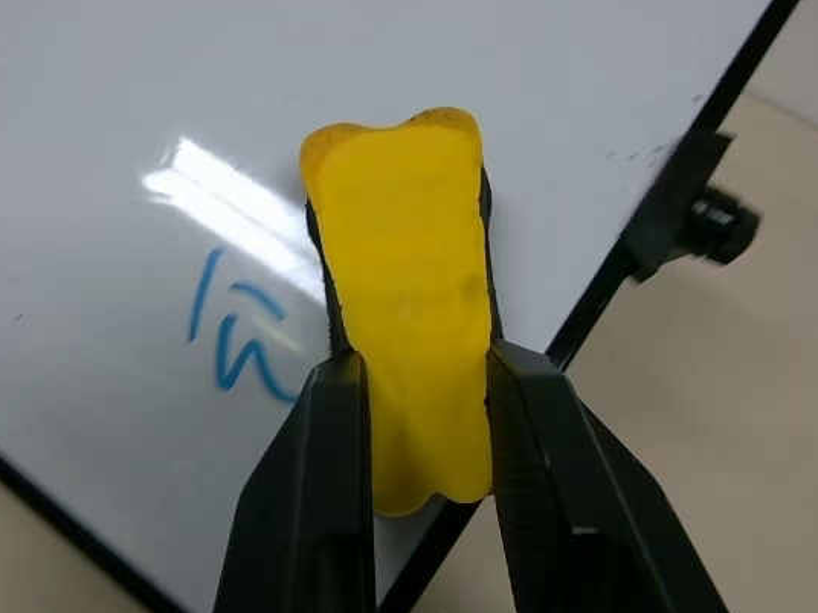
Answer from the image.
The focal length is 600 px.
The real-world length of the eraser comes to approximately 2.6 inches.
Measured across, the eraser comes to 1.1 inches.
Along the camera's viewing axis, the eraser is 4.0 inches out.
